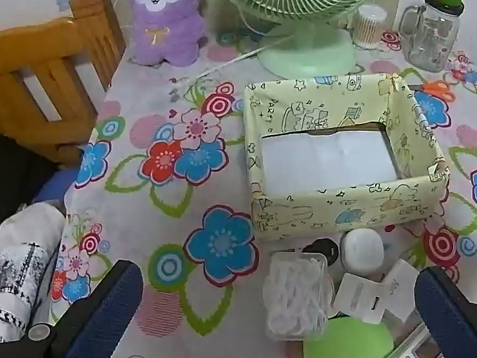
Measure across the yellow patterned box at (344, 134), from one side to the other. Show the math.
Physical span ≈ 17.4 cm
Edge pixels: (339, 76), (353, 228)
Span in pixels = √((353 − 339)² + (228 − 76)²) = 153 px
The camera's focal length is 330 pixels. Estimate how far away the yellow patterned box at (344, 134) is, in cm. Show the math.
Distance from the camera = focal length × physical span / span in pixels = 330 × 17.4 / 153 = 37.5 cm
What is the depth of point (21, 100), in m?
0.620
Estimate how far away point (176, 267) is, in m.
0.338
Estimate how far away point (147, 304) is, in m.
0.311
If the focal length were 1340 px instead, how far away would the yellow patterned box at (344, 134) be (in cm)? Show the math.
Distance from the camera = focal length × physical span / span in pixels = 1340 × 17.4 / 153 = 152.4 cm
